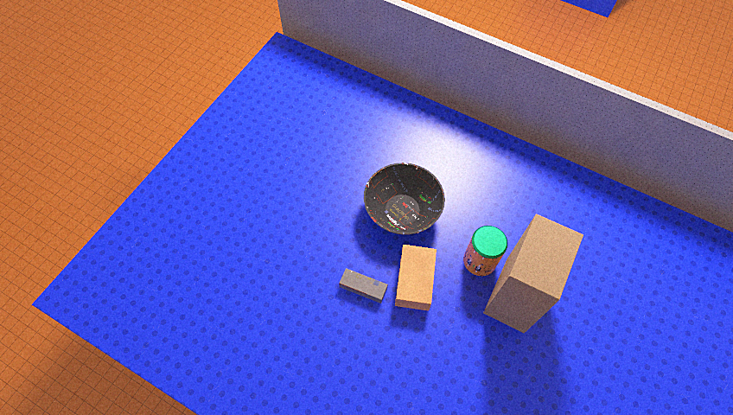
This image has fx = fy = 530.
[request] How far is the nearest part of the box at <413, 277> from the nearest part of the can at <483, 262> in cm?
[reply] about 6.5 cm
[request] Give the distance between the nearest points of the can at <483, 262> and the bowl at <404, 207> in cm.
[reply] about 8.3 cm
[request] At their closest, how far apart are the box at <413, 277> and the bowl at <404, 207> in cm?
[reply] about 2.1 cm
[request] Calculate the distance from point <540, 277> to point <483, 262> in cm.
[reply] about 17.8 cm
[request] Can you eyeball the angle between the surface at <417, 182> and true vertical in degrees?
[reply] about 41°
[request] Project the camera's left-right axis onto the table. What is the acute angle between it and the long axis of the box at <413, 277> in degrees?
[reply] about 81°
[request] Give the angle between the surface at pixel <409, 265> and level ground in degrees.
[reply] about 0°
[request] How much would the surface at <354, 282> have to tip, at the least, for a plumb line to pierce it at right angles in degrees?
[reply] about 0°
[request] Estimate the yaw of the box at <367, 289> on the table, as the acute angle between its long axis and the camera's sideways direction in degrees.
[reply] about 22°
